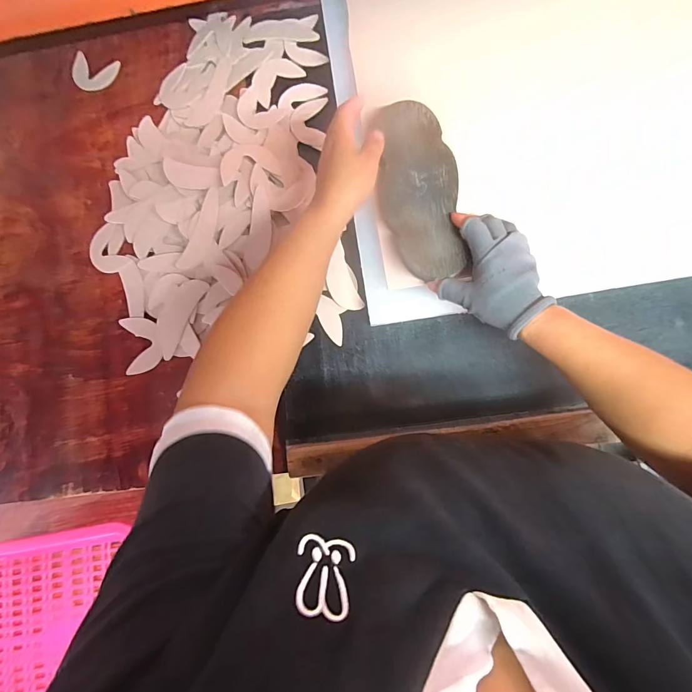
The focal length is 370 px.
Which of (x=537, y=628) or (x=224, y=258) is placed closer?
(x=537, y=628)

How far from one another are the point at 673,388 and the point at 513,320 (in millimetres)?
132

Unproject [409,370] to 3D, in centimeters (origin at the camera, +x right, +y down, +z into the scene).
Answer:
(7.6, 2.9, 44.6)

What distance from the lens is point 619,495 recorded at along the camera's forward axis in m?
0.21

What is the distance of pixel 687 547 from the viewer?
0.18m

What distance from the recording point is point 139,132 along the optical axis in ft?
1.69

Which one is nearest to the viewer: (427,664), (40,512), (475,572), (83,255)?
(427,664)

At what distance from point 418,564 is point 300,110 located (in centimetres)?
53.3

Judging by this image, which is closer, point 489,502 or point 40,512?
point 489,502

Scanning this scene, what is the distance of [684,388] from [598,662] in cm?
23.0

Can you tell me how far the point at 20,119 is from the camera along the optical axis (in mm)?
561

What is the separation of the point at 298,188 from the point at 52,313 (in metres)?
0.37

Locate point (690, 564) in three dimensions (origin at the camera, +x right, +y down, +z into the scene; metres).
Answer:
(0.156, 0.099, 0.170)

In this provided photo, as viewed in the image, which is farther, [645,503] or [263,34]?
[263,34]

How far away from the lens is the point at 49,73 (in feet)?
1.85

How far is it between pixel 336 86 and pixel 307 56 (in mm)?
80

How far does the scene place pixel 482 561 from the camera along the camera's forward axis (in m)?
0.18

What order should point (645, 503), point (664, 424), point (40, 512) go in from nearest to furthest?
point (645, 503) < point (664, 424) < point (40, 512)

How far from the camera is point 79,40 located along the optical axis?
54.7cm

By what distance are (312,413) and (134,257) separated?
0.31 metres

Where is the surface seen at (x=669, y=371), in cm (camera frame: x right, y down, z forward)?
(25.6, 2.0, 29.6)

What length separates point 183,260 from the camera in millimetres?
471

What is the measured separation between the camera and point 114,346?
18.87 inches
